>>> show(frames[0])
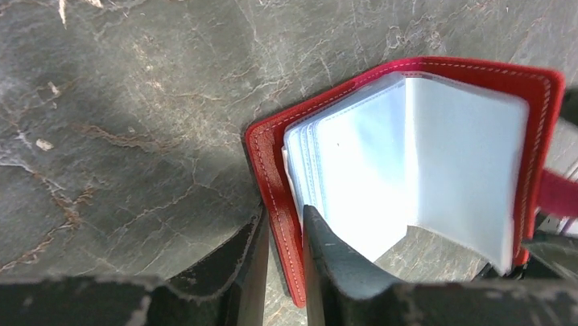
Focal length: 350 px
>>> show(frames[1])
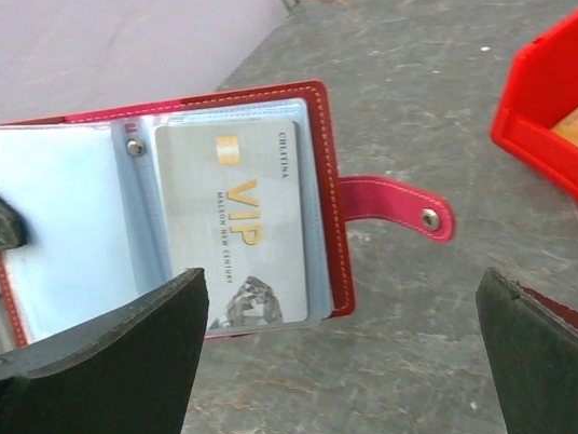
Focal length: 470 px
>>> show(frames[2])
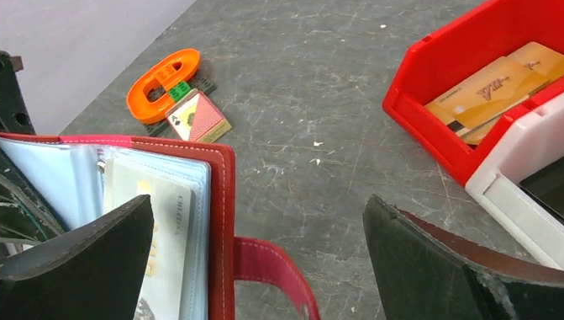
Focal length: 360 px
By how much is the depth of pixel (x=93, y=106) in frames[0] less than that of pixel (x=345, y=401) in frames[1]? 20.9 cm
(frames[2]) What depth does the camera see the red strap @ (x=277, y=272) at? 15.0 cm
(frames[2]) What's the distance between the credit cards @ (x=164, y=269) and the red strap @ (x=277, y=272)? 5.2 cm
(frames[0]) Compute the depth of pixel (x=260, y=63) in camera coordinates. 12.9 cm
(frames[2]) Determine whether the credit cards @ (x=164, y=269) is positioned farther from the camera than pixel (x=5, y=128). No
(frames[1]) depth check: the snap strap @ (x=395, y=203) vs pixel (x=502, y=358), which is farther The snap strap @ (x=395, y=203)
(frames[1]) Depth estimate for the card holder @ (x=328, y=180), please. 19.4 cm
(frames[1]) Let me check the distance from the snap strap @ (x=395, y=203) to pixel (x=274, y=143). 5.5 cm
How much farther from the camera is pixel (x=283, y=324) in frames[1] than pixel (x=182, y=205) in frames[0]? 7.8 cm
